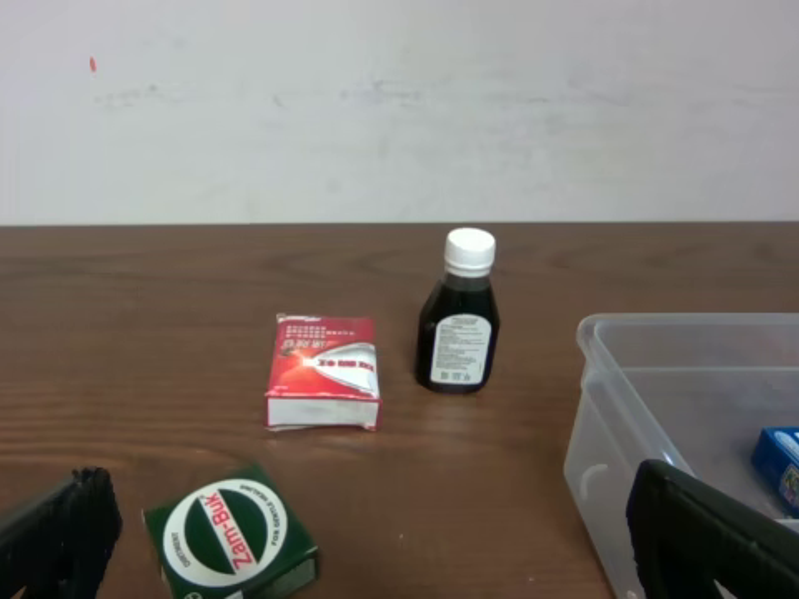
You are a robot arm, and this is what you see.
For the small green box at pixel 232,541 to come early in a sideways sweep across the picture, which side should the sweep start on, right or left? Answer: left
If the small green box at pixel 232,541 were shoved to the right across the picture, would it head toward the edge or the middle? Answer: the middle
Going to the white cap at pixel 468,242 and then back again, does the gripper move leftward first, in the camera's view? Answer: no
